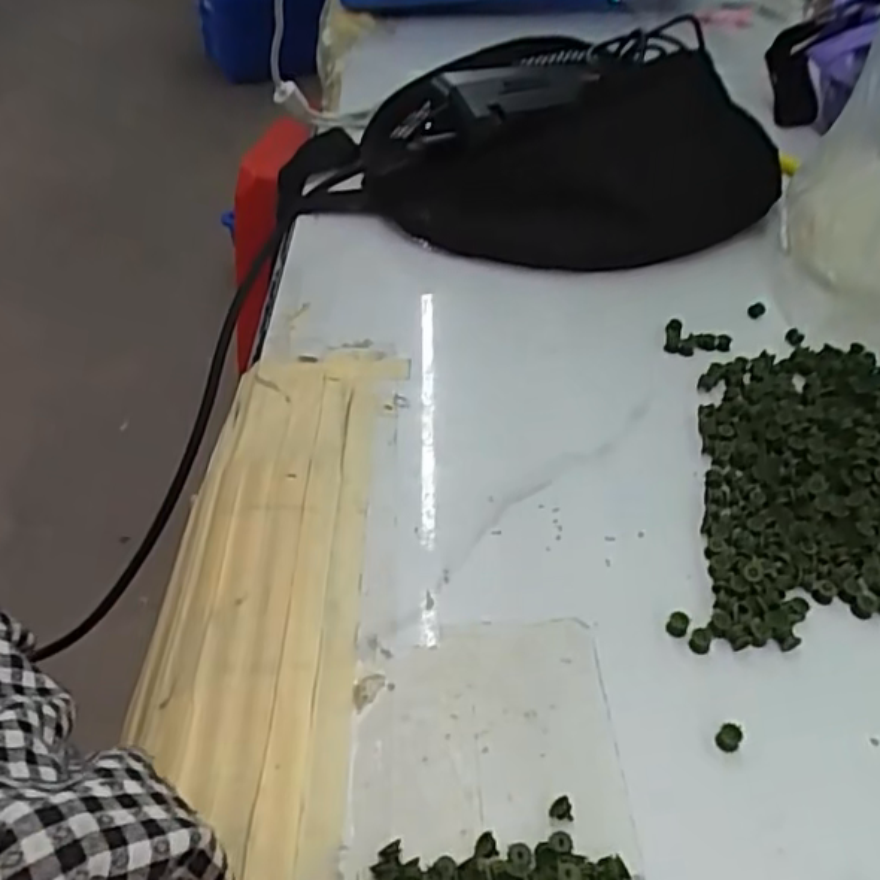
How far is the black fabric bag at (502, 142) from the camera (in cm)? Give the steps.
Edges: (279, 213), (776, 145)
True span ≈ 31.1 cm
Span in the image = √((776 - 279)² + (213 - 145)²) = 502 px
Focal length ≈ 830 px
Depth = focal length × true span / span in the image = 830 × 31.1 / 502 = 51.4 cm
